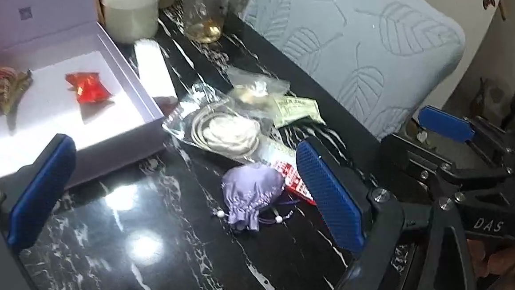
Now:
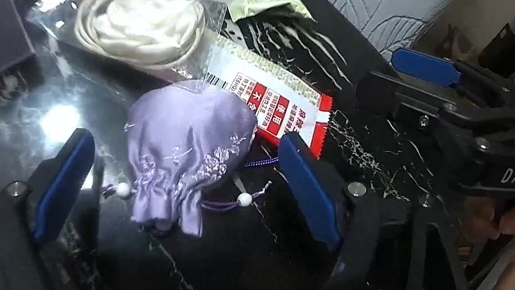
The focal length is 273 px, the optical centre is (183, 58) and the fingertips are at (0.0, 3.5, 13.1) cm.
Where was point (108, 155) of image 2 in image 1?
[212, 199]
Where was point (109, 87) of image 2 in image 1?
[211, 166]
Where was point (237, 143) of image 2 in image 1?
[275, 190]
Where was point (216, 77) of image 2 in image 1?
[266, 161]
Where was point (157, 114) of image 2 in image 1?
[239, 177]
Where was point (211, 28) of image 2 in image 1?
[264, 134]
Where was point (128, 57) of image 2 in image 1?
[223, 152]
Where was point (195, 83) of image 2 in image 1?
[256, 164]
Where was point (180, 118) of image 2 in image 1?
[250, 178]
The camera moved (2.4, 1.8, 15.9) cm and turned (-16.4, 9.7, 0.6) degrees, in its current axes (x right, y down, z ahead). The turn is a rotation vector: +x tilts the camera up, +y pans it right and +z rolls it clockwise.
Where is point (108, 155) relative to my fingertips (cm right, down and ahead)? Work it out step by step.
In image 1: (212, 199)
Lens distortion: too large to triangulate
Depth by eye ≈ 13.4 cm
Right of the camera ≈ -4.0 cm
Down from the camera ≈ 5.1 cm
Offset = (right, down, depth) − fingertips = (-4.0, 5.1, 13.4) − (0.0, 3.5, 13.1) = (-4.0, 1.6, 0.3) cm
Between the fingers? maybe
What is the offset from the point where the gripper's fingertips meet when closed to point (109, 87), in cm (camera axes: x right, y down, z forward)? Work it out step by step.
In image 1: (211, 166)
Lens distortion: too large to triangulate
Depth by eye ≈ 15.8 cm
Right of the camera = (x − centre x) × depth / focal length = (109 − 183) × 15.8 / 273 = -4.3 cm
Down from the camera = (y − centre y) × depth / focal length = (87 − 58) × 15.8 / 273 = 1.7 cm
Offset = (right, down, depth) − fingertips = (-4.3, 1.7, 15.8) − (0.0, 3.5, 13.1) = (-4.3, -1.8, 2.7) cm
Between the fingers? no
